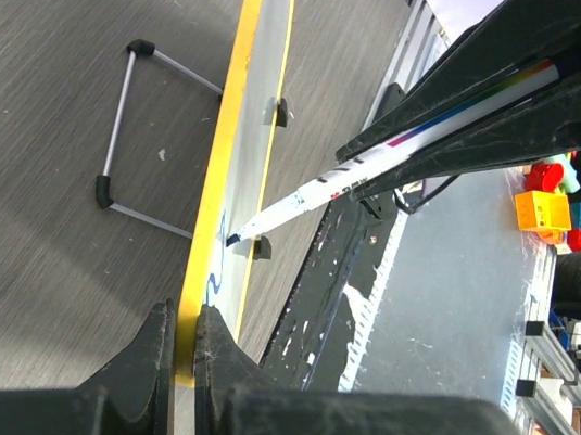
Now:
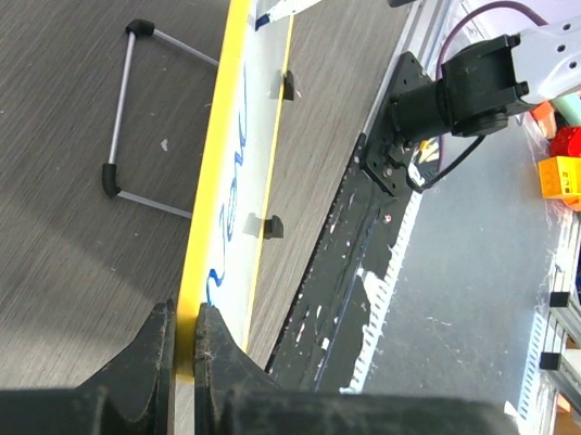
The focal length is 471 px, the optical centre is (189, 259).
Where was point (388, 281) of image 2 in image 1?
[372, 301]
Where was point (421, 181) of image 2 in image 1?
[407, 204]
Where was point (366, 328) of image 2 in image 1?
[351, 345]
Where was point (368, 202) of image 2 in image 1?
[355, 222]
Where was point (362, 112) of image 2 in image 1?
[351, 136]
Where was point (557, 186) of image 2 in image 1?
[532, 219]
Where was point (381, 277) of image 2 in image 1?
[366, 296]
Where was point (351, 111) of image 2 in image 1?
[340, 134]
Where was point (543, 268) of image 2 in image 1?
[519, 297]
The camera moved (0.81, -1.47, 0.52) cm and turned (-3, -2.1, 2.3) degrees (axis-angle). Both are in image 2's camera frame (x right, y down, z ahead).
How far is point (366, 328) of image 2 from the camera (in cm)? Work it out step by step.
In image 1: (351, 345)
Lens distortion: small
With the camera's turn undone = (351, 345) rotated by (3, 2.1, -2.3) degrees = (372, 314)
Parallax in y = 314 - 328 = -14 px
Pixels from centre = 314 - 259 = 55 px
Depth = (focal length * move down - pixels from centre * move ahead) / parallax = (471 * (-1.47) - 55 * 0.52) / (-14) = (-692.37 - 28.6) / (-14) = -720.97 / (-14) = 51.5 cm
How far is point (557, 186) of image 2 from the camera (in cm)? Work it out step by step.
In image 1: (532, 219)
Lens distortion: small
With the camera's turn undone = (532, 219) rotated by (3, 2.1, -2.3) degrees = (559, 178)
Parallax in y = 178 - 186 = -8 px, too small to triangulate
Depth by eye ≈ 78.2 cm
